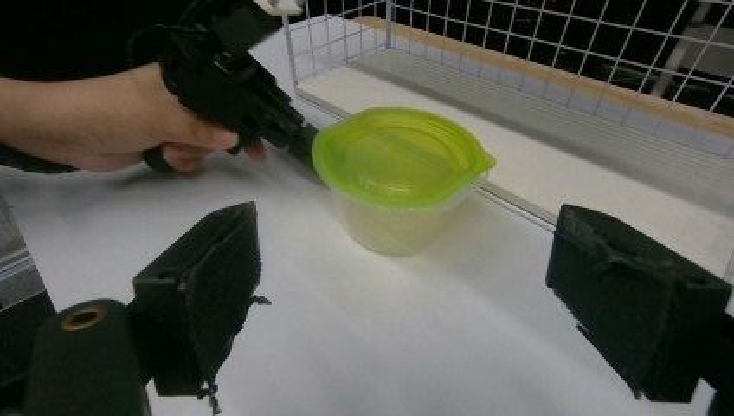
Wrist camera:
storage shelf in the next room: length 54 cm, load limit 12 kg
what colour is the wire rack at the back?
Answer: white
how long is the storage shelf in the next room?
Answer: the storage shelf in the next room is 54 cm long.
Checking: how far is the green lid at pixel 397,174 from my camera right now? A rough figure will do. Spell it out.
Answer: twenty-three centimetres
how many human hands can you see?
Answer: just one
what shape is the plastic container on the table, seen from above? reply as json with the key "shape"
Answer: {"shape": "round"}
